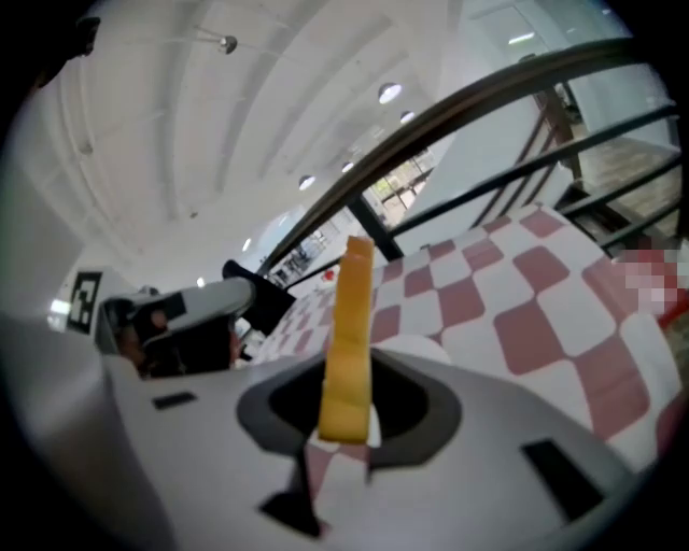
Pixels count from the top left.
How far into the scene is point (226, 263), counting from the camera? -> 750 millimetres
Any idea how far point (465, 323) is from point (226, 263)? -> 993 millimetres
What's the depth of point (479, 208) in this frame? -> 1292 millimetres
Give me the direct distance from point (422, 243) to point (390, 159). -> 1746 millimetres
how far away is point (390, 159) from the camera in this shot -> 352 millimetres
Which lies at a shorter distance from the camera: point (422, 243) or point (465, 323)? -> Point (465, 323)
